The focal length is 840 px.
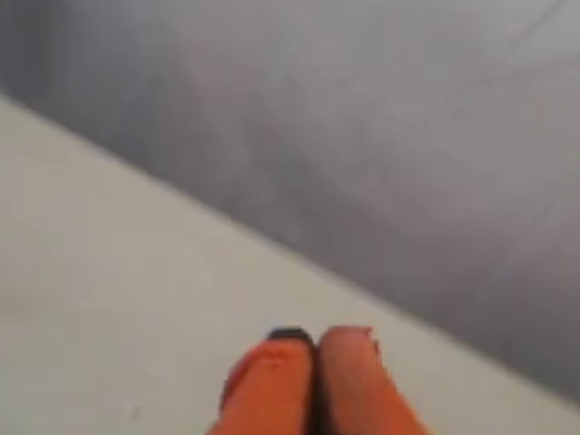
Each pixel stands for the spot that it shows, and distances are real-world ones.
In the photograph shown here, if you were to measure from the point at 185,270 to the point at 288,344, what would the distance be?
521 millimetres

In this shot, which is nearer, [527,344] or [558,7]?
[558,7]

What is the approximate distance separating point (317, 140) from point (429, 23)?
6.47 inches

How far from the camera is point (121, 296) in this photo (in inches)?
22.32

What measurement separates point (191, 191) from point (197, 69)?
0.454 ft

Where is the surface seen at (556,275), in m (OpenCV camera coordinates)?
(0.270, 0.059, 0.860)

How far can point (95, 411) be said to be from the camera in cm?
48.5

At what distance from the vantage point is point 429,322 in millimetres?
928

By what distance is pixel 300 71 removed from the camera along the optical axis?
788 millimetres

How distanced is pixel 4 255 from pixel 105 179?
0.442 ft

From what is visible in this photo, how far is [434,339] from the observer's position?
758mm

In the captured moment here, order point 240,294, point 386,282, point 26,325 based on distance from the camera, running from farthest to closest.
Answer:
point 386,282, point 240,294, point 26,325

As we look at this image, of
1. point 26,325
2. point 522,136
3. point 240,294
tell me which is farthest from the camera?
point 522,136

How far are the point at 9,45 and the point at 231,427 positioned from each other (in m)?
0.807

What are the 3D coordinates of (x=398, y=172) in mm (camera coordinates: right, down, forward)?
(107, -44, 835)

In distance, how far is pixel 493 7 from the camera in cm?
71.5

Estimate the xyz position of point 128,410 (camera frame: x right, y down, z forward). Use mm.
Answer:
(-93, 110, 499)

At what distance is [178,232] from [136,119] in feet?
0.739

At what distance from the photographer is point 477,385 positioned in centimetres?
74.0

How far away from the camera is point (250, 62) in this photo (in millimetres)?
792

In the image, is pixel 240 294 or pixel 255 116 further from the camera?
pixel 255 116

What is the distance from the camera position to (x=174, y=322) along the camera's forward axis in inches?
22.79

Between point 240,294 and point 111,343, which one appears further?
point 240,294
